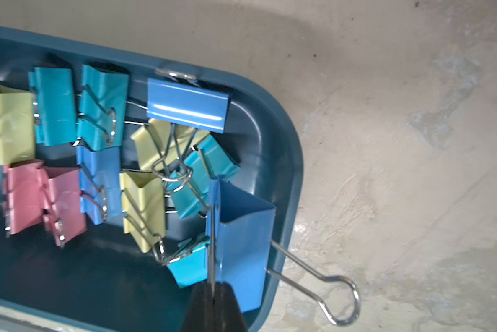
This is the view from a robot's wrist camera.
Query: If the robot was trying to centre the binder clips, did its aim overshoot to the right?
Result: yes
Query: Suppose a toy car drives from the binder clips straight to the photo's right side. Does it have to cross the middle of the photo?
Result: yes
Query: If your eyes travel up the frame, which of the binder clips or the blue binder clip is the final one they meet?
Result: the binder clips
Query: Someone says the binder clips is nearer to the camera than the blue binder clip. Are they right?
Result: no
